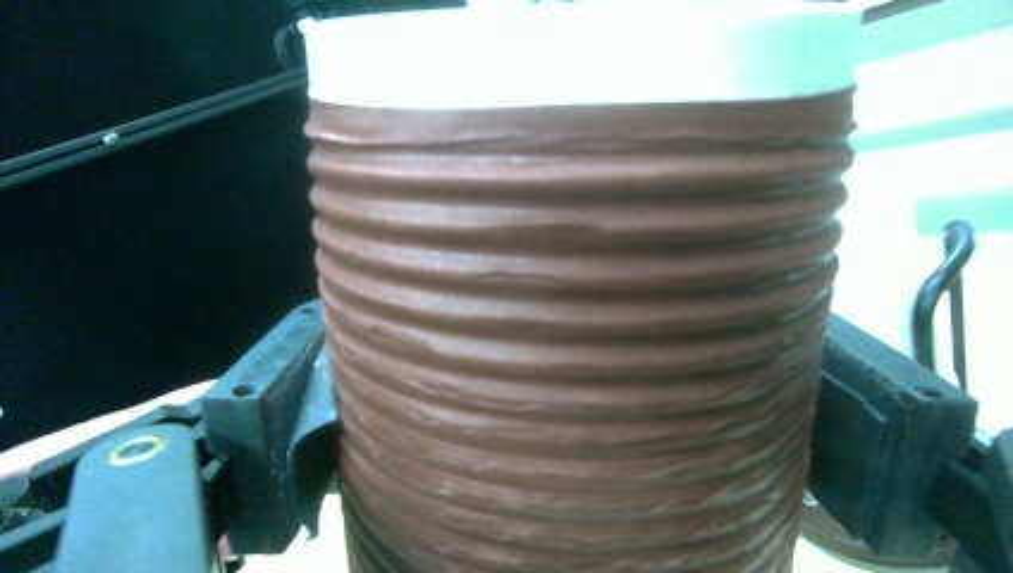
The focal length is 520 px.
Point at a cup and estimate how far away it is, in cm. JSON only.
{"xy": [572, 359], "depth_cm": 5.3}
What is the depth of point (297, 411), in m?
0.07
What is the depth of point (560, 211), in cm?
5.0
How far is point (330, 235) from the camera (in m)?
0.06
